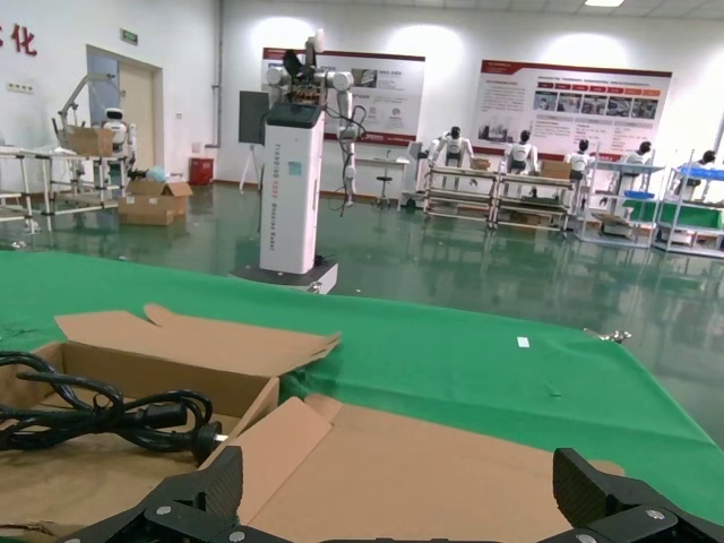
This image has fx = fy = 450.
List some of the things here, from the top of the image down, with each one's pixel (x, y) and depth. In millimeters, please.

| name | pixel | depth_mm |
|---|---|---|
| green exit sign | [129, 36] | 5558 |
| wall poster board | [389, 87] | 6559 |
| white humanoid robot | [302, 95] | 2523 |
| wall poster board | [619, 110] | 6159 |
| white humanoid robot | [125, 144] | 5120 |
| white humanoid robot | [456, 147] | 6303 |
| white humanoid robot | [520, 157] | 6010 |
| white humanoid robot | [580, 161] | 5741 |
| red box | [201, 170] | 6927 |
| open cardboard box | [147, 201] | 4882 |
| metal shelf cart | [437, 203] | 6370 |
| metal shelf cart | [558, 209] | 5894 |
| metal shelf cart | [23, 210] | 4205 |
| metal shelf cart | [681, 223] | 5091 |
| metal shelf cart | [617, 230] | 5725 |
| black power cable | [173, 421] | 387 |
| open cardboard box | [319, 468] | 359 |
| open cardboard box | [86, 480] | 351 |

